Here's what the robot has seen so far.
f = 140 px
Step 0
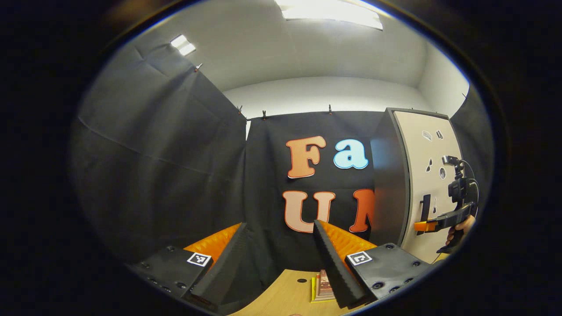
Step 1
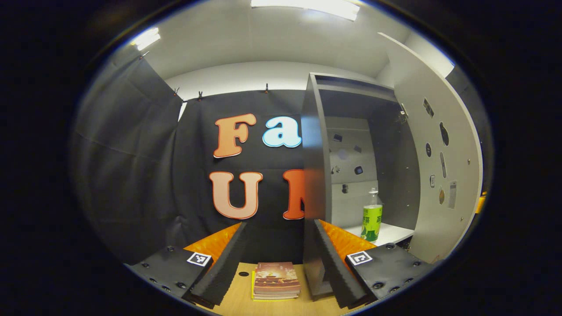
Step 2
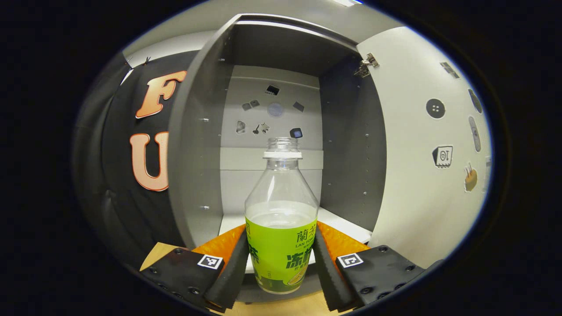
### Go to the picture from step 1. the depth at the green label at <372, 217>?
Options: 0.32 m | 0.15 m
0.32 m

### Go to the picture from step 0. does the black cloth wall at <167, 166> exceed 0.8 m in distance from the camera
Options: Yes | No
No

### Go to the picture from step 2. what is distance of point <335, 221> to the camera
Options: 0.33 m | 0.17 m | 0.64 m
0.33 m

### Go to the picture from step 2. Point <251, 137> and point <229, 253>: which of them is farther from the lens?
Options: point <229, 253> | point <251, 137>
point <251, 137>

